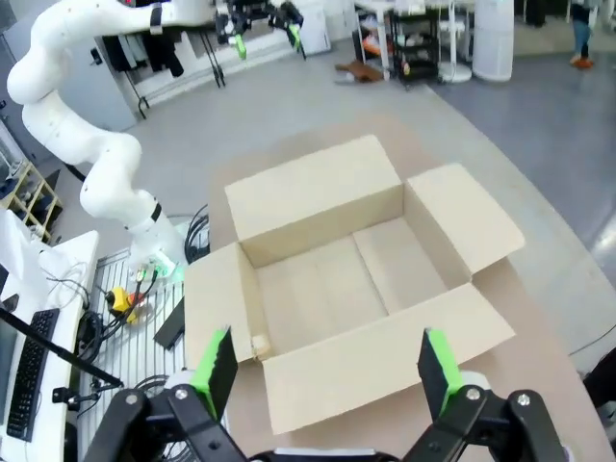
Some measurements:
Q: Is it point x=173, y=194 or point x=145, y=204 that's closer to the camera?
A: Point x=145, y=204
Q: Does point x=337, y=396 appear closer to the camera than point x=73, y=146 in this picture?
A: Yes
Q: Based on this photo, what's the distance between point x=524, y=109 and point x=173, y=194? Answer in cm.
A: Approximately 292cm
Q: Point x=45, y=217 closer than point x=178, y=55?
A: Yes
